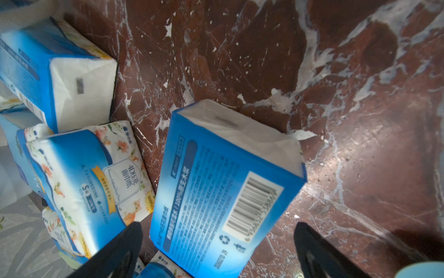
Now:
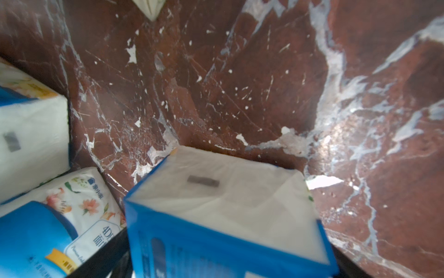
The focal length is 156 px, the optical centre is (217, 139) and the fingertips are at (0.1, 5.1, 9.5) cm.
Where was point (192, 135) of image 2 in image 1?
[205, 95]
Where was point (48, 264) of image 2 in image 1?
[92, 175]
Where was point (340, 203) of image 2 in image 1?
[313, 154]
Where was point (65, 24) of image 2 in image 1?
[125, 7]
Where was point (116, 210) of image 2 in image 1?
[139, 157]
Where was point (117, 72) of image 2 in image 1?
[156, 44]
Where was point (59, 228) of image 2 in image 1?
[101, 153]
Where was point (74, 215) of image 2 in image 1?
[111, 148]
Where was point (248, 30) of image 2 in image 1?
[251, 13]
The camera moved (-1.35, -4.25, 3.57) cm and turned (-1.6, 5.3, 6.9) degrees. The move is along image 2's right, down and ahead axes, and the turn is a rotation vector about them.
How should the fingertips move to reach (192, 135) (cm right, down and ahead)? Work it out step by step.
Match in image 1: (205, 95)
Lens distortion: small, but non-square pixels can throw off triangulation
Estimated depth ≈ 12.5 cm
Right of the camera = (x - centre x) × depth / focal length = (192 - 217) × 12.5 / 156 = -2.0 cm
Down from the camera = (y - centre y) × depth / focal length = (135 - 139) × 12.5 / 156 = -0.3 cm
Offset = (right, down, depth) - fingertips = (-2.0, -0.3, 12.5) - (0.1, 5.1, 9.5) = (-2.1, -5.4, 3.0) cm
Between the fingers? no
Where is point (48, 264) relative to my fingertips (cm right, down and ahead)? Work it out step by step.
Match in image 1: (92, 175)
Lens distortion: small
With the camera's turn undone = (92, 175) rotated by (1.6, -5.3, -6.9) degrees = (73, 190)
Disparity in y = 190 - 264 = -74 px
Pixels from centre = 190 - 139 = 51 px
Depth = (focal length × move down - pixels from centre × move ahead) / disparity = (156 × (-4.25) - 51 × 3.57) / (-74) = (-663 - 182.07) / (-74) = -845.07 / (-74) = 11.4 cm
Right of the camera ≈ -12.4 cm
Down from the camera ≈ 8.5 cm
Offset = (right, down, depth) - fingertips = (-12.4, 8.5, 11.4) - (0.1, 5.1, 9.5) = (-12.5, 3.4, 1.9) cm
Between the fingers? no
